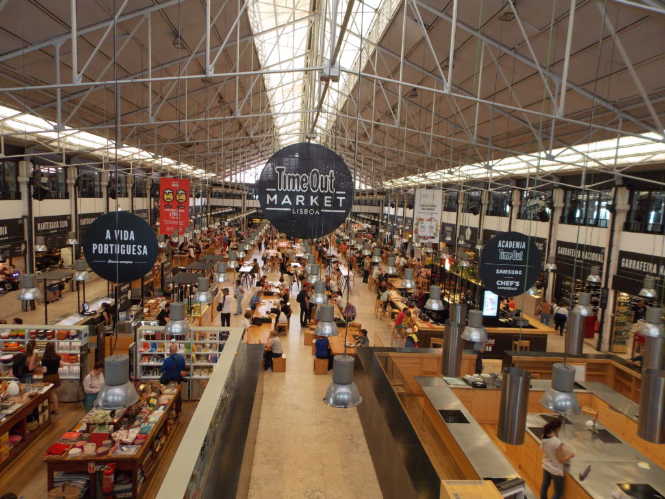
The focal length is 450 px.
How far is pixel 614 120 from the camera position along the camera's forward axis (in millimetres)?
10312

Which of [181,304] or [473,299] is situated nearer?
[181,304]

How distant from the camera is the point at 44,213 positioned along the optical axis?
17234mm

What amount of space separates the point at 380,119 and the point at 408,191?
16309 millimetres

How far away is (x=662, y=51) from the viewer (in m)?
6.99

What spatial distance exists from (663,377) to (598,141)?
10.3 metres

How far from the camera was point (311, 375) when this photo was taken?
10391 millimetres

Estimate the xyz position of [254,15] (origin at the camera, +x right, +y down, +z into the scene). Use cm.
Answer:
(-200, -601, 1163)

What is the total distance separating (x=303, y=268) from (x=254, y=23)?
1071 cm

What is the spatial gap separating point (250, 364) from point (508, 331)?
771 cm

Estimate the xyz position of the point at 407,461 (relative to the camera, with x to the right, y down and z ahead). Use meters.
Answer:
(0.87, 2.46, 5.25)

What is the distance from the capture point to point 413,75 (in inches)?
477

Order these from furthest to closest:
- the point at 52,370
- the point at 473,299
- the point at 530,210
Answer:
the point at 473,299
the point at 530,210
the point at 52,370

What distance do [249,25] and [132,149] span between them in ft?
47.0

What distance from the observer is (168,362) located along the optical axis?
27.1 feet

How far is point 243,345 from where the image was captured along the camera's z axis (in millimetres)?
8922

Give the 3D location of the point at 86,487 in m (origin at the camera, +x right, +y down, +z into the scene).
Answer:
(-3.14, 3.04, 5.76)

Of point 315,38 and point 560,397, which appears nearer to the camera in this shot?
point 560,397

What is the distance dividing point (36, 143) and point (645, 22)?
58.9 ft

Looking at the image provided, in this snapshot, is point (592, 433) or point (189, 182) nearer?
point (592, 433)

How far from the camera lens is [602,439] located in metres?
6.64

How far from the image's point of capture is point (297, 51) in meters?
16.1

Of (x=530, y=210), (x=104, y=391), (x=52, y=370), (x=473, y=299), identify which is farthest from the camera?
(x=473, y=299)
